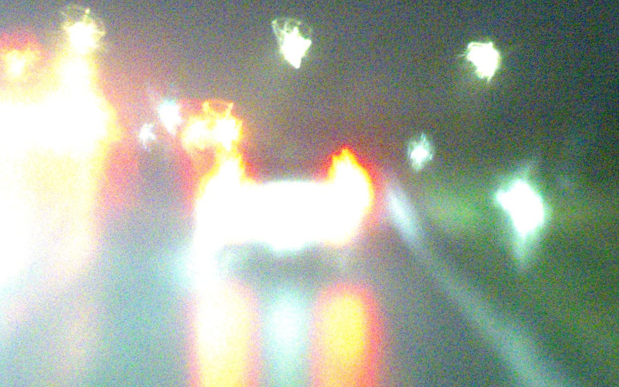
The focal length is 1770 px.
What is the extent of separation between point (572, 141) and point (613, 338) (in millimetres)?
33770

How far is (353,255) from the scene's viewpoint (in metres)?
18.0

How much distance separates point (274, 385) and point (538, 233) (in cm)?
465

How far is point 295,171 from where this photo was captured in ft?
59.4

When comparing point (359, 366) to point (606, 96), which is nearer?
point (359, 366)

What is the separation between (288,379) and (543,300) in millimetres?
2802

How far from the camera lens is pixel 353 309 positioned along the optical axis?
705 inches

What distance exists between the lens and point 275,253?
18.0 meters

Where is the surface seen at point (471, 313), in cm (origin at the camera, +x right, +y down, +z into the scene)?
(145, 106, 1573)

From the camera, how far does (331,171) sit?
1818cm

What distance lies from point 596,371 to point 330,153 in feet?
21.5

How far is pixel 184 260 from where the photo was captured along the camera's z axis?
1791 cm

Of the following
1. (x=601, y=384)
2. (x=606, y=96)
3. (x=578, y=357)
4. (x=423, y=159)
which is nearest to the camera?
(x=601, y=384)

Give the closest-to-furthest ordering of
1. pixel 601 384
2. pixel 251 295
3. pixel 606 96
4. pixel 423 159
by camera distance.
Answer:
1. pixel 601 384
2. pixel 251 295
3. pixel 606 96
4. pixel 423 159

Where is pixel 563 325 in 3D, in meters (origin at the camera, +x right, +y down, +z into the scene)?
(2.16, 1.12, 15.01)

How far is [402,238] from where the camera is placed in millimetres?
17975

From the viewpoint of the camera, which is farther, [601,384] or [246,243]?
[246,243]

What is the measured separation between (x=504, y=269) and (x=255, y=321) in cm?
435

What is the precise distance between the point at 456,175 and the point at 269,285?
38.1 m

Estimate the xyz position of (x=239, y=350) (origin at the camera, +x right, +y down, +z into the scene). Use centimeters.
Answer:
(-70, 157, 1789)

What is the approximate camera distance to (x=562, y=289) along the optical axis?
18.3m

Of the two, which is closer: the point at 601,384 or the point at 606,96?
the point at 601,384

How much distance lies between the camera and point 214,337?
17.8m
